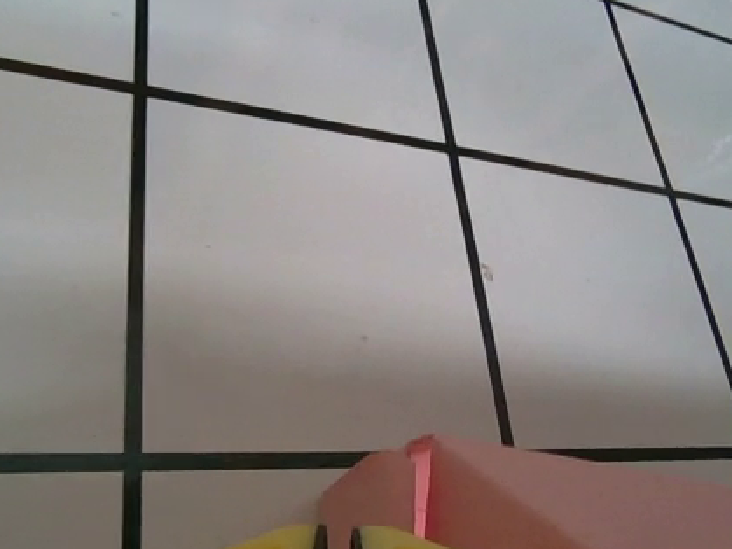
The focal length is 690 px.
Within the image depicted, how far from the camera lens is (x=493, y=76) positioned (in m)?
0.256

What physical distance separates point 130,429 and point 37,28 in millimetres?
110

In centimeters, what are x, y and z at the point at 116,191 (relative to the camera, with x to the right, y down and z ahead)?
(-6.2, -2.1, 17.0)

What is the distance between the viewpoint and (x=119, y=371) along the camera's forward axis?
0.494ft

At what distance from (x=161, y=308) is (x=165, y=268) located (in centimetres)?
1.1

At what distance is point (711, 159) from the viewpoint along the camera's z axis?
29.6 centimetres

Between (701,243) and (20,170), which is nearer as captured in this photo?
(20,170)

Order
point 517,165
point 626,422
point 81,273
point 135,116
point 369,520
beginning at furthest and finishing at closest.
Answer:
1. point 517,165
2. point 626,422
3. point 135,116
4. point 81,273
5. point 369,520

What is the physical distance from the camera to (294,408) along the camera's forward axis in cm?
16.6

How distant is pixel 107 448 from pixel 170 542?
0.94 inches

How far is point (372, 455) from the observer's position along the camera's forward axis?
158 mm

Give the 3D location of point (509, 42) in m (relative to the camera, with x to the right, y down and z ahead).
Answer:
(0.054, -0.088, 0.269)

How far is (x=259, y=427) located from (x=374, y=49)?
13.6 centimetres

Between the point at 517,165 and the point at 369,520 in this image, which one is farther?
the point at 517,165

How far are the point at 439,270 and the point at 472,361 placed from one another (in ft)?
0.093

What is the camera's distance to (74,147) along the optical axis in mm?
170

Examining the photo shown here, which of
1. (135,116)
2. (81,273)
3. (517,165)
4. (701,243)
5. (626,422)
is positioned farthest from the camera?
(701,243)

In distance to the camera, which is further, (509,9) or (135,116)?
(509,9)

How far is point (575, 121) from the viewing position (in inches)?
10.48

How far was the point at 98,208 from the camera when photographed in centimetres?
16.6

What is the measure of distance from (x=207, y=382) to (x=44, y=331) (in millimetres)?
38

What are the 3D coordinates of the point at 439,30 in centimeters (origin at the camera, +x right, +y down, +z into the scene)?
(2.6, -8.7, 25.4)

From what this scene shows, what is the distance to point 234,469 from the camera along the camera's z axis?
0.153m
